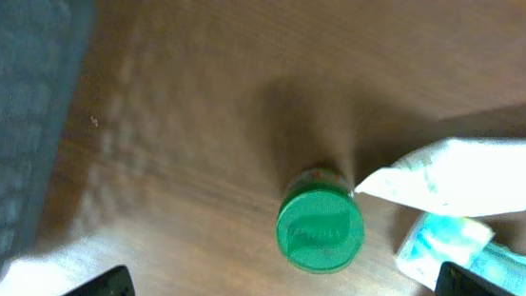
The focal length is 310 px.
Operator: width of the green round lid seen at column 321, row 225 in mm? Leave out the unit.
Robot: 64
